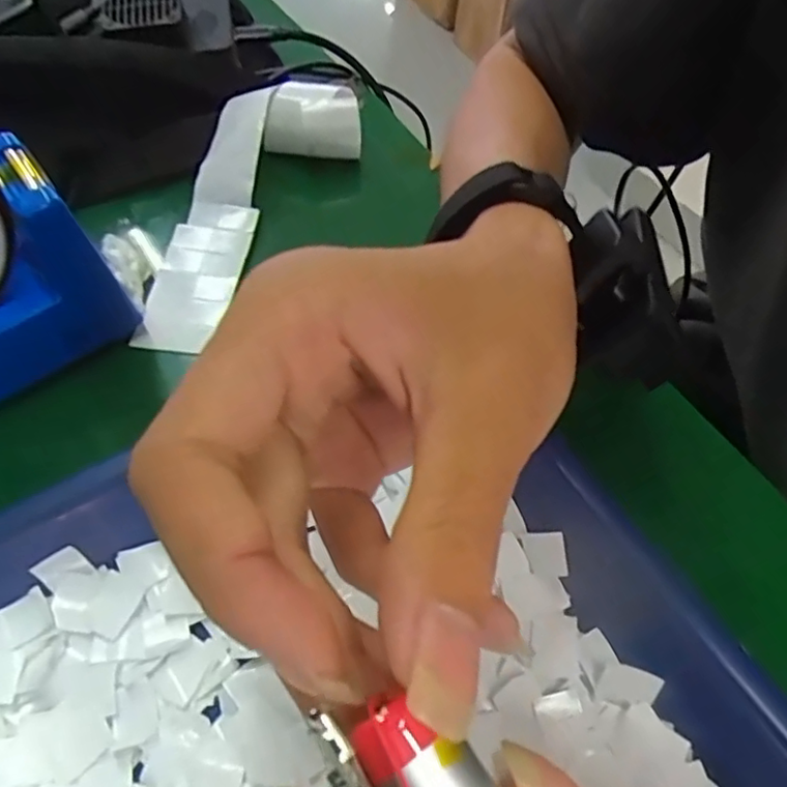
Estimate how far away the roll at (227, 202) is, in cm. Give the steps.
Opposite edges: (345, 86), (131, 346)
Physical size ≈ 17.5 cm
Apparent size = √((345 − 131)² + (346 − 86)²) = 337 px
Focal length ≈ 620 px
Distance from the camera = focal length × physical size ÷ apparent size = 620 × 17.5 ÷ 337 = 32.2 cm
